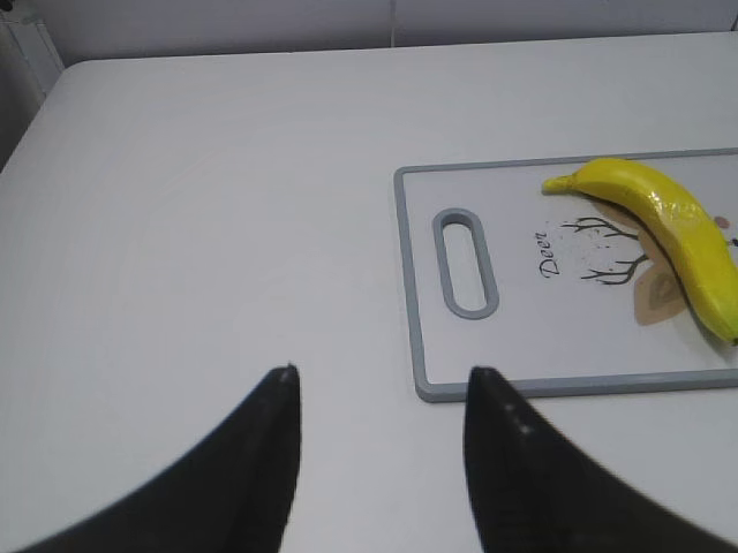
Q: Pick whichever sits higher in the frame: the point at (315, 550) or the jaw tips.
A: The jaw tips are higher in the frame.
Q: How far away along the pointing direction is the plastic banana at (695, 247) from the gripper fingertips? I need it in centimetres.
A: Still 28.2 cm.
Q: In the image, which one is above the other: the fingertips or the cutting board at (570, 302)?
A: In the image, the cutting board at (570, 302) is above the fingertips.
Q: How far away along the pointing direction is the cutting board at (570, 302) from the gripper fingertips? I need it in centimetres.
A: Still 27.6 cm.
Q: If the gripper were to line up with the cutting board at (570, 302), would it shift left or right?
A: Right for the cutting board at (570, 302).
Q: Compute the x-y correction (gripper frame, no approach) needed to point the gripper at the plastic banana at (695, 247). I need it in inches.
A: Shift 8.9 in right and 2.4 in down.
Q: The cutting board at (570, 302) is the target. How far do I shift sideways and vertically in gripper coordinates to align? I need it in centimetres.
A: It's 14.0 cm right and 10.1 cm down in the gripper's frame.
